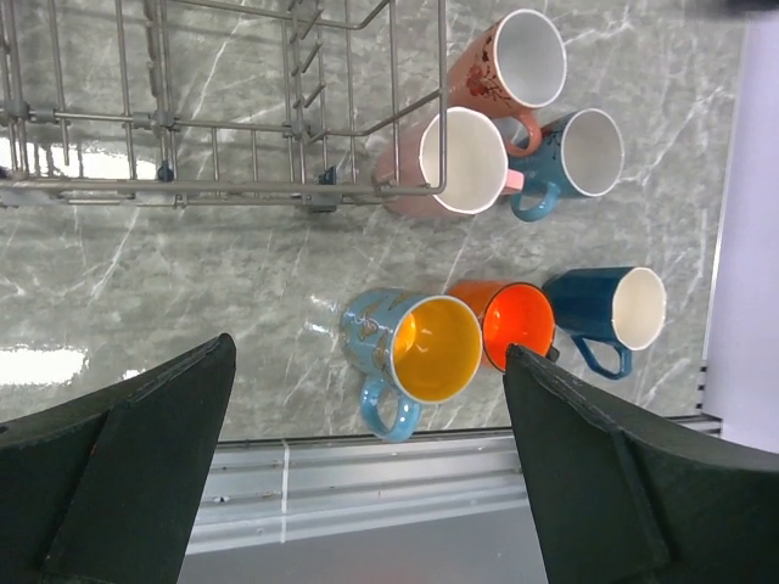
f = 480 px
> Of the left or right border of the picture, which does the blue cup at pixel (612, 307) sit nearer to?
right
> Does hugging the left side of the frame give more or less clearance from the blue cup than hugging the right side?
more
